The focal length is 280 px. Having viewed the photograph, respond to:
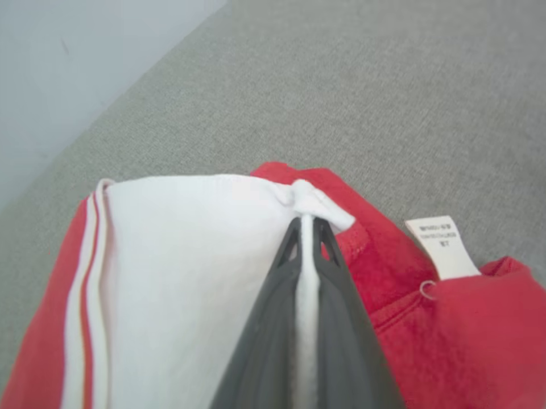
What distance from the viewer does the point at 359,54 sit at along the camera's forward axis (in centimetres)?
20.7

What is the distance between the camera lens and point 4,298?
0.20 m

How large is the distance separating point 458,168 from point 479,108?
5.1 centimetres

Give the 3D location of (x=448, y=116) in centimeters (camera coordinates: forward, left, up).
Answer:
(16.9, -11.6, 5.8)

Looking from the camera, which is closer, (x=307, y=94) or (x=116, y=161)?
(x=307, y=94)

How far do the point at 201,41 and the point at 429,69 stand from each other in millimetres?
214

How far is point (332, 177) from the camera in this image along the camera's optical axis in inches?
6.48

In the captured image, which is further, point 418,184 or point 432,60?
point 432,60

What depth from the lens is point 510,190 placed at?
0.477 feet

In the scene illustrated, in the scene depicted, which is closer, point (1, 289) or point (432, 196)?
point (432, 196)

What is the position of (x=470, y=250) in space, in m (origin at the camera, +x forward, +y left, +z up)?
(0.138, -0.106, -0.025)

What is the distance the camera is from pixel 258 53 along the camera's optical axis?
0.24 metres

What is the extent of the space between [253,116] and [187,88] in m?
0.08

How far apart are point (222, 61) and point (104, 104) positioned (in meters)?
0.25

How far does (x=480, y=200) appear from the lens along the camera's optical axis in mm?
146

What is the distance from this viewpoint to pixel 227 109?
0.706ft

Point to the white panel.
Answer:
(180,267)

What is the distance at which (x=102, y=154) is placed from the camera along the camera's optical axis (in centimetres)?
23.8
